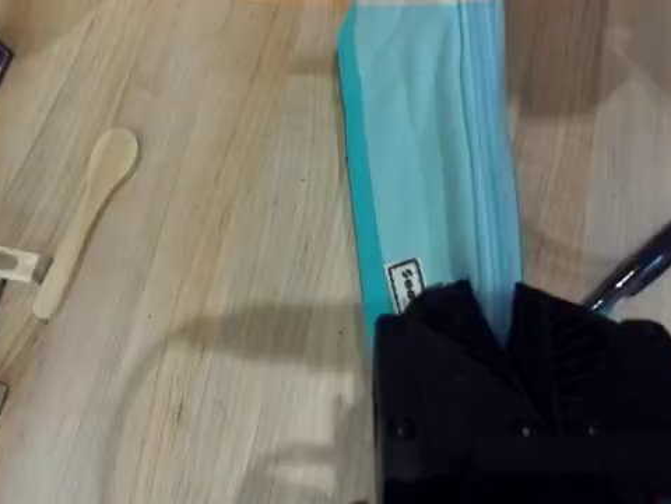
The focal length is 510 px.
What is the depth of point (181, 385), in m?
0.263
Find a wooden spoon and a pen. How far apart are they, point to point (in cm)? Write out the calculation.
Wooden spoon: pixel (113, 154), depth ~ 28.6 cm
Pen: pixel (654, 258), depth ~ 26.9 cm
Difference in the image plane ~ 30.0 cm
Depth difference = 28.6 - 26.9 = 1.7 cm
Straight-line distance = sqrt(difference in the image plane**2 + depth difference**2) = sqrt(30.0**2 + 1.7**2) = 30.0 cm
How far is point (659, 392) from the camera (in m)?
0.112
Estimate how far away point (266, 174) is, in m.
0.288
